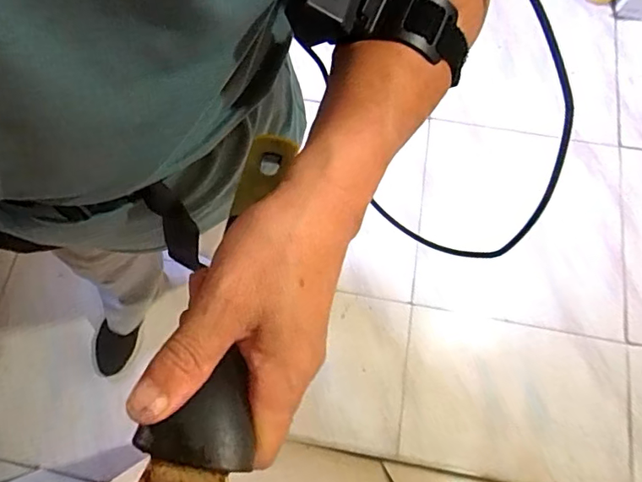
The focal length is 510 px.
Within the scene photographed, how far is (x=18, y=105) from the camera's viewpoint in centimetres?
22.0

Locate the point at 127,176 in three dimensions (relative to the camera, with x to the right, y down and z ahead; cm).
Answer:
(-11.9, -4.1, 30.5)

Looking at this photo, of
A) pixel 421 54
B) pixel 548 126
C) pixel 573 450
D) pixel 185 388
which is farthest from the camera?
pixel 548 126

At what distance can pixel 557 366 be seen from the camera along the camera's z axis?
130.0 cm

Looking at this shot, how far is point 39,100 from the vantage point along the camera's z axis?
0.221 metres

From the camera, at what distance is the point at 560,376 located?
1.294 meters

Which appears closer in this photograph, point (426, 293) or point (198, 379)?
point (198, 379)

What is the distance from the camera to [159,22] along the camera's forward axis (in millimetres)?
224

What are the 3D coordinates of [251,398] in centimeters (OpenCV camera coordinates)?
(-3.2, 6.7, 23.7)

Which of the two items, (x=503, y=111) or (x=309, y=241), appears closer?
(x=309, y=241)

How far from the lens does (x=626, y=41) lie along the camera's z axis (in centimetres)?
143.0

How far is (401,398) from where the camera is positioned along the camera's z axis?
1.265m

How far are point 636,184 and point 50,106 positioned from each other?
1458 mm

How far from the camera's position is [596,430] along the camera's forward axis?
4.176 ft

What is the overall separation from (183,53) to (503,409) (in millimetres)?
1224

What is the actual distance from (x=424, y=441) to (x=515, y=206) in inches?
28.47

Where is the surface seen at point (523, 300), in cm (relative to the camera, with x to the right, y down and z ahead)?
(48.5, 13.2, 132.3)

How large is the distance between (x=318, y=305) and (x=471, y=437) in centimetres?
113.9

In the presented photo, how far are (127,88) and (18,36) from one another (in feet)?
0.218

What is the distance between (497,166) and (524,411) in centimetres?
68.6

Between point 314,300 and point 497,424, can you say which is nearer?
point 314,300

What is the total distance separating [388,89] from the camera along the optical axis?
25.5cm

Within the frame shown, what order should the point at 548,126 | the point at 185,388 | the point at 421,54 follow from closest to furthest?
the point at 185,388 < the point at 421,54 < the point at 548,126
